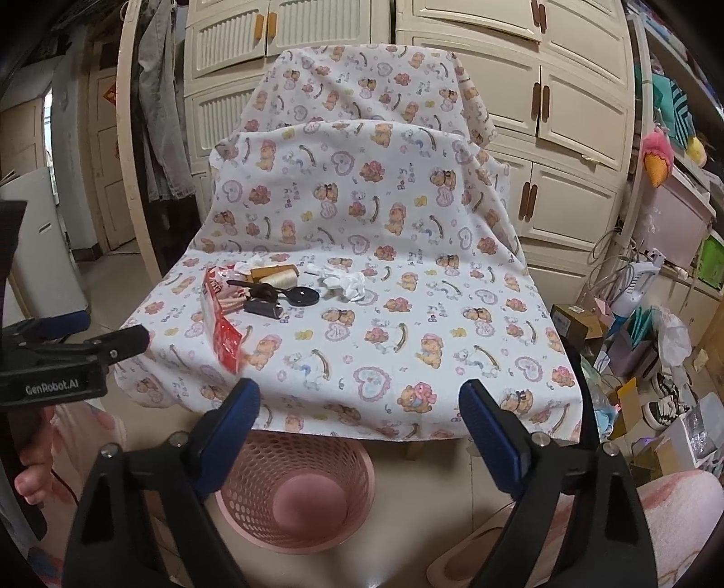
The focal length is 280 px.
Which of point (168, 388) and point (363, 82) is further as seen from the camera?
point (363, 82)

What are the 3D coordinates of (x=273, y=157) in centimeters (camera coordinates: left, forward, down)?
(12.4, 34.5, -21.4)

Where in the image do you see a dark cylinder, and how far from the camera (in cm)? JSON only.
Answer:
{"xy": [263, 310], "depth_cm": 30.5}

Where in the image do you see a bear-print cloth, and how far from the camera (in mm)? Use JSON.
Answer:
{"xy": [407, 316], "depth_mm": 314}

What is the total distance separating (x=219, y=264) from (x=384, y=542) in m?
0.61

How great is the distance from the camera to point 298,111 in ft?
1.53

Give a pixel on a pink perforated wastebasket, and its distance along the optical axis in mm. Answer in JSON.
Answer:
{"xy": [254, 475], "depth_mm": 425}

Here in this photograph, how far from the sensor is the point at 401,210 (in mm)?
379

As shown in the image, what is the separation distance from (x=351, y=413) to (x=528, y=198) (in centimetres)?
71.5

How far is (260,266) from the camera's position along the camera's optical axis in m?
0.37

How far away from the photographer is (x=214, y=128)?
0.56m

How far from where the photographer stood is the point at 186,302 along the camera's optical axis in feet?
1.07

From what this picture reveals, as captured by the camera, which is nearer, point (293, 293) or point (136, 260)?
point (293, 293)

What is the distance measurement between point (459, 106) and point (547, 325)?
1.454 ft

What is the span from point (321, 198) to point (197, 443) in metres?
0.37

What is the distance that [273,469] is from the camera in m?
0.48

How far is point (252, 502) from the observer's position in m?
0.39

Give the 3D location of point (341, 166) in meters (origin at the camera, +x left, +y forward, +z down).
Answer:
(0.026, 0.353, -0.195)

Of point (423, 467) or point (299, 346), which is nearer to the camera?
point (299, 346)

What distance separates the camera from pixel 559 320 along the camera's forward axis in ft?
2.09
